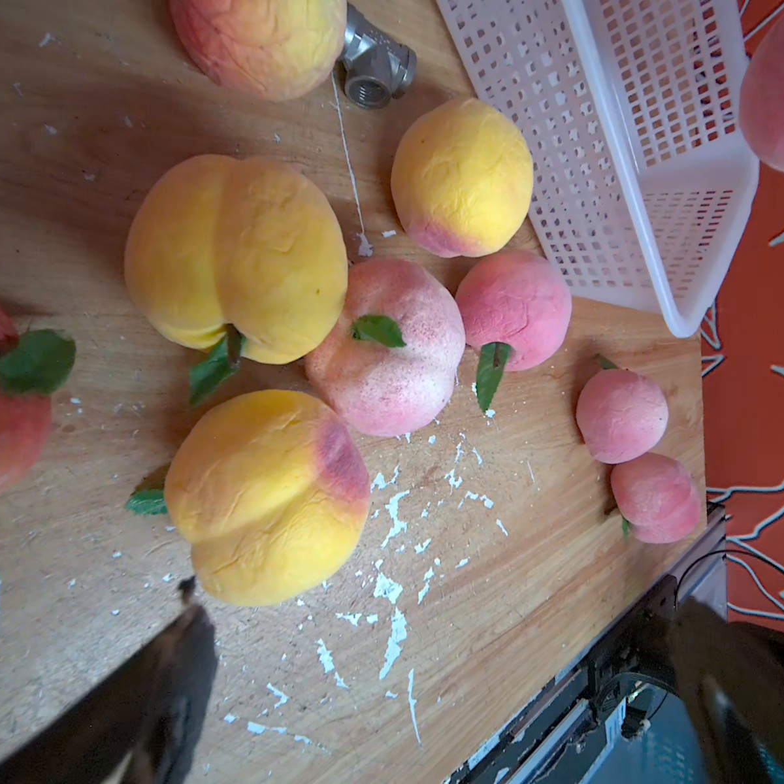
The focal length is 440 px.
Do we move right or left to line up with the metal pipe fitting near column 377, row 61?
Left.

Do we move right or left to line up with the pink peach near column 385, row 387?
Left.

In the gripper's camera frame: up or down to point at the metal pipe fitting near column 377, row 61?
Up.

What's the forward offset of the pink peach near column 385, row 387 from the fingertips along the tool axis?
10.5 cm.

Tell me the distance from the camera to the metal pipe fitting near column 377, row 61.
23.6 cm.

